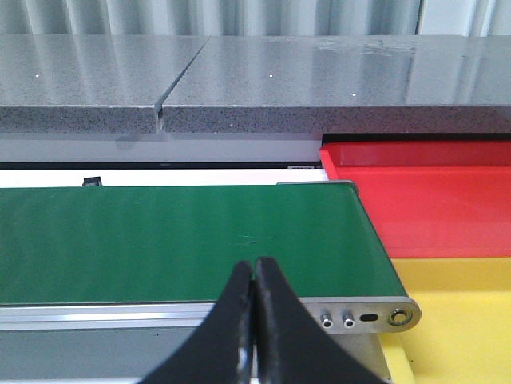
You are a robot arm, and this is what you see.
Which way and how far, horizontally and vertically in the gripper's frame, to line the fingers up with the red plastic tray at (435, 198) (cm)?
To center the red plastic tray at (435, 198) on the tool axis, the gripper moves 21.9 cm to the right and 11.8 cm down.
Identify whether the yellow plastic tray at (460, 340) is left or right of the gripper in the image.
Hmm, right.
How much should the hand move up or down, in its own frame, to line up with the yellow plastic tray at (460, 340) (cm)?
The gripper should go 14.9 cm down.
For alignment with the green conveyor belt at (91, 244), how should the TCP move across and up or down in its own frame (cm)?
It's 12.7 cm to the left and 7.8 cm down.
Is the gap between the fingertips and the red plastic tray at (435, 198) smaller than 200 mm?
No.
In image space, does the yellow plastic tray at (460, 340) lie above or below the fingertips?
The yellow plastic tray at (460, 340) appears below the fingertips in the frame.
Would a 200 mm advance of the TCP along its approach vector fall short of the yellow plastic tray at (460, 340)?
No.
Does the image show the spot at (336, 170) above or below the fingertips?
The spot at (336, 170) appears above the fingertips in the image.
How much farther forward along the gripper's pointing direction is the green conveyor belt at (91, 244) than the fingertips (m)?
About 0.166 m, forward only.
